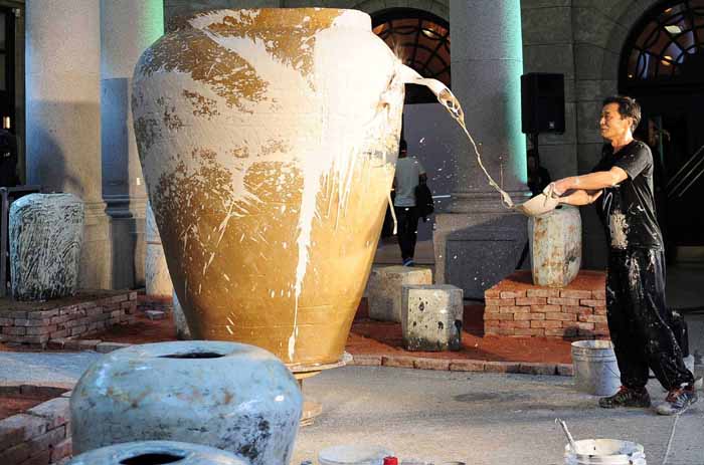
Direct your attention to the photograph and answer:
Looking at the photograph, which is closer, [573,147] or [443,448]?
[443,448]

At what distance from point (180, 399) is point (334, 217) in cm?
210

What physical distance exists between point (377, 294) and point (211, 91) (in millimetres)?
4666

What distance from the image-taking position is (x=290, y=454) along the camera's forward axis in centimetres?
343

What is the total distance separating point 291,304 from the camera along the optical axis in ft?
17.0

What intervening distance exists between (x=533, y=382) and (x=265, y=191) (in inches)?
98.5

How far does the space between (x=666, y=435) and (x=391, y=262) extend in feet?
31.6

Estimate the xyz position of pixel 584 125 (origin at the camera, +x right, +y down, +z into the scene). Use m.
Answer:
(3.16, -1.46, 14.59)

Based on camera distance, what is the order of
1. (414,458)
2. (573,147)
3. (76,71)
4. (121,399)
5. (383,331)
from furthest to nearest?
(573,147), (76,71), (383,331), (414,458), (121,399)

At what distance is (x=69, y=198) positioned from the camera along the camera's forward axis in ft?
29.2

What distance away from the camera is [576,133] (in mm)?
14586

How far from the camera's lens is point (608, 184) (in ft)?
18.2

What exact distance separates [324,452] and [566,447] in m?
0.92

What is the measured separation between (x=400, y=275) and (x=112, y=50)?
4958 mm

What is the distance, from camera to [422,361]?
286 inches

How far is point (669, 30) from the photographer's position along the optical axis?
14719 millimetres

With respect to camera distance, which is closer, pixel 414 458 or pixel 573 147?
pixel 414 458

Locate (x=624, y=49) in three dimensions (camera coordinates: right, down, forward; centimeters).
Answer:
(374, -252, 1477)

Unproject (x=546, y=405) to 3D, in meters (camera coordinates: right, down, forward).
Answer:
(1.07, 0.95, 5.89)

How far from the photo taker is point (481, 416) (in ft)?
18.5

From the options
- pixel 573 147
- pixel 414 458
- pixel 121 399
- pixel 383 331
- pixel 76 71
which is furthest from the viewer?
pixel 573 147

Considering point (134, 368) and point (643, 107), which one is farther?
point (643, 107)

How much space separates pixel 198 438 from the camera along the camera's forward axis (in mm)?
3129
